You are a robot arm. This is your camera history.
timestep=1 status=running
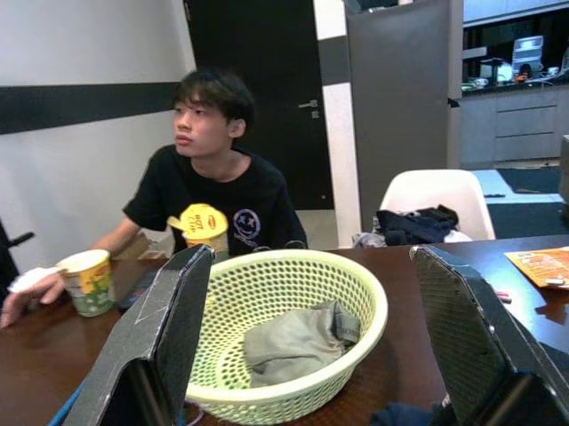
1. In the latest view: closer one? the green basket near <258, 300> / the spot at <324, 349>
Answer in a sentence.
Of the two, the green basket near <258, 300> and the spot at <324, 349>, the one nearest the camera is the spot at <324, 349>.
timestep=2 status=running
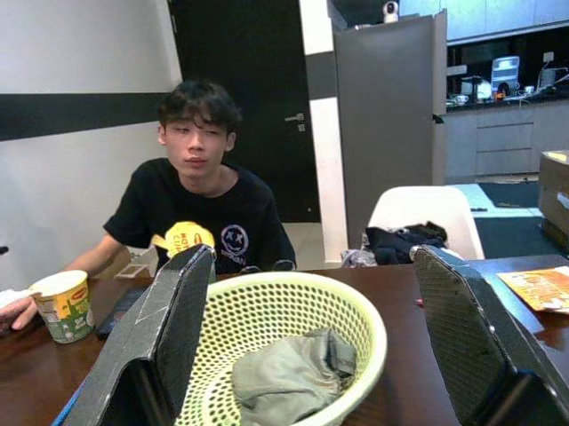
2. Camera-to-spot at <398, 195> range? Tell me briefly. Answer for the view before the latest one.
The spot at <398, 195> sits 116.1 cm from the camera.
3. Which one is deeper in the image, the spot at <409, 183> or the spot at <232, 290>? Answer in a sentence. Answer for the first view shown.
As for the spot at <232, 290> and the spot at <409, 183>, the farther away is the spot at <409, 183>.
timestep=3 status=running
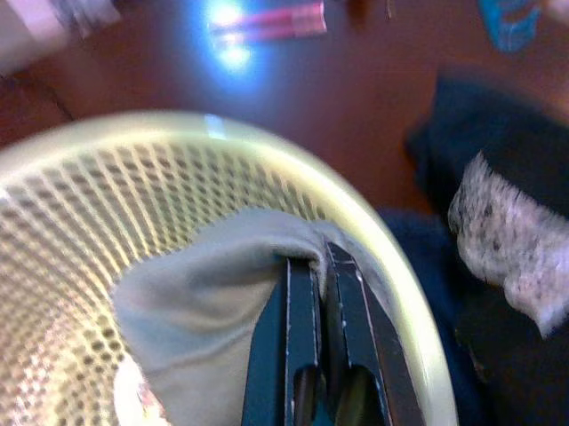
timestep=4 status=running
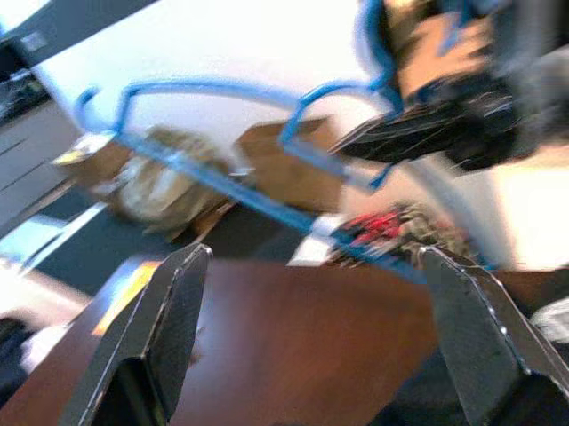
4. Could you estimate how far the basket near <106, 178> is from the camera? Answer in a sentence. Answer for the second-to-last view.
The basket near <106, 178> appears at a camera distance of 21.2 cm.
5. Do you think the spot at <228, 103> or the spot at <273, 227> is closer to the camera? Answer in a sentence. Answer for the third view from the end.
Comparing the spot at <228, 103> and the spot at <273, 227>, the smaller distance from the camera belongs to the spot at <228, 103>.
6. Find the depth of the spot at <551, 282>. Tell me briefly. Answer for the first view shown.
The camera depth at the spot at <551, 282> is 56.0 cm.
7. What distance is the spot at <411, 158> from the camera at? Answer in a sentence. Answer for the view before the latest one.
From the lens, the spot at <411, 158> is about 32.8 cm away.
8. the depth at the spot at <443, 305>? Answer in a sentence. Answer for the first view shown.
The distance between the lens and the spot at <443, 305> is 9.1 cm.
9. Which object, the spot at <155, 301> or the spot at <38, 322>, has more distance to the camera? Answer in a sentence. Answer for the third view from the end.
Comparing how far the spot at <155, 301> and the spot at <38, 322> are from the camera, the farther is the spot at <38, 322>.
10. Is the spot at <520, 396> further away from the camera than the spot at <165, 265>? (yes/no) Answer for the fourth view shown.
No
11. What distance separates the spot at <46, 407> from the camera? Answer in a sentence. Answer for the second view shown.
The distance from the camera to the spot at <46, 407> is 50.8 cm.
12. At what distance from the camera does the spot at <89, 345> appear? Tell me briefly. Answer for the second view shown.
The spot at <89, 345> is at a depth of 63.1 cm.
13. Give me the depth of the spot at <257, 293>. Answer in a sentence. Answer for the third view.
From where the picture was taken, the spot at <257, 293> is about 10.6 cm away.
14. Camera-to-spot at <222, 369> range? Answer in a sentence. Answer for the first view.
From the lens, the spot at <222, 369> is about 49.1 cm away.
